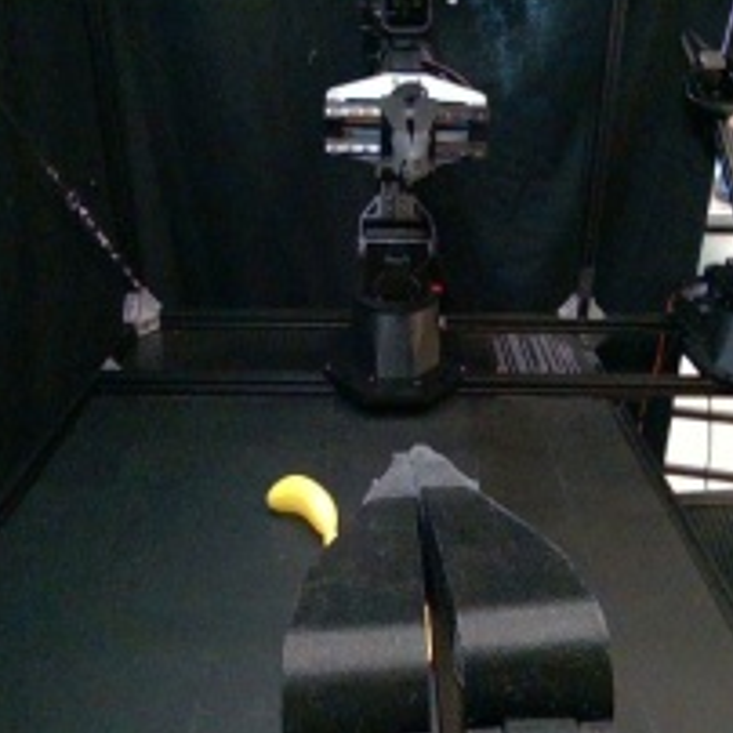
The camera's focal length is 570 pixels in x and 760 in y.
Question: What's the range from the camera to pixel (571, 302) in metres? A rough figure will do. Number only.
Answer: 1.04

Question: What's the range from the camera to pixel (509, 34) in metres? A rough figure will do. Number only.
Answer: 0.91

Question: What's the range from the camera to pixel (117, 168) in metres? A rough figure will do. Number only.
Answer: 0.97

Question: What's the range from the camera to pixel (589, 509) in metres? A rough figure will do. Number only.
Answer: 0.63

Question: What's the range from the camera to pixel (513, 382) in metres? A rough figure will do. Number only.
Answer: 0.82

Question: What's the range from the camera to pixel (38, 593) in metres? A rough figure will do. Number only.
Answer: 0.58

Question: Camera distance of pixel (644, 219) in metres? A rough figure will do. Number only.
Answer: 1.00

